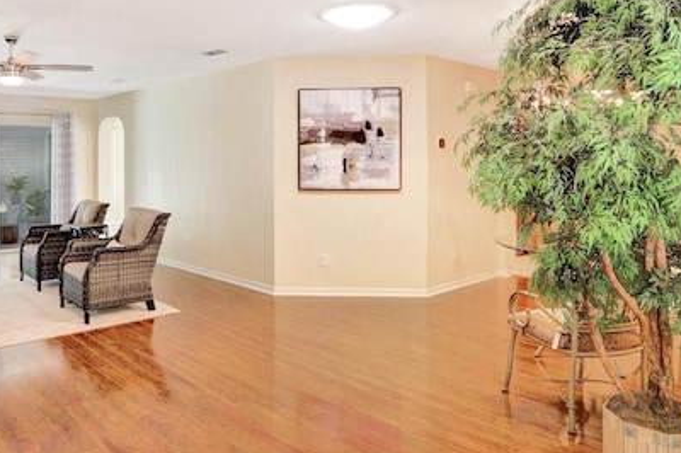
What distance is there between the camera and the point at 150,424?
117 inches

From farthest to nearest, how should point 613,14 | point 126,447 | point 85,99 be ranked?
point 85,99
point 126,447
point 613,14

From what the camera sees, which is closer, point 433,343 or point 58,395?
point 58,395

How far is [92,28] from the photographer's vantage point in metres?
4.43

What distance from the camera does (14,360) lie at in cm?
379

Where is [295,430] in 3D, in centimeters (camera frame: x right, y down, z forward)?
(-25, 108, 301)

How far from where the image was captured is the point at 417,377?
3848 mm

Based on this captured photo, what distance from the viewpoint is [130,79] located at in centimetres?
711

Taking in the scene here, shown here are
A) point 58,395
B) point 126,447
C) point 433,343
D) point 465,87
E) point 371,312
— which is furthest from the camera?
point 465,87

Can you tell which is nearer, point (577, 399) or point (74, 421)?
point (74, 421)

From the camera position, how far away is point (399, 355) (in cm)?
427

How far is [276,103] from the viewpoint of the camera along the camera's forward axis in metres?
5.96

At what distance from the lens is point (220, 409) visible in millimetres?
3203

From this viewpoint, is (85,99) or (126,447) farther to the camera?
(85,99)

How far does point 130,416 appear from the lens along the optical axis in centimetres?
306

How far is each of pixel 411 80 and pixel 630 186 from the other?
4.04m

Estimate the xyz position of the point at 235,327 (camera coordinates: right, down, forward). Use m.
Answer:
(-0.93, 0.88, 4.82)

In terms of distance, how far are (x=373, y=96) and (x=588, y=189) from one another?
157 inches

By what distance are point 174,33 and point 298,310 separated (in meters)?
2.84

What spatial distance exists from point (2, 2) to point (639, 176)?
13.1ft

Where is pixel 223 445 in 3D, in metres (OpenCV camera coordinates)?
(-0.60, 1.10, 2.81)

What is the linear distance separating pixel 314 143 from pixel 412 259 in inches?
64.1

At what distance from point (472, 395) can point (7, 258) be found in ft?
24.2
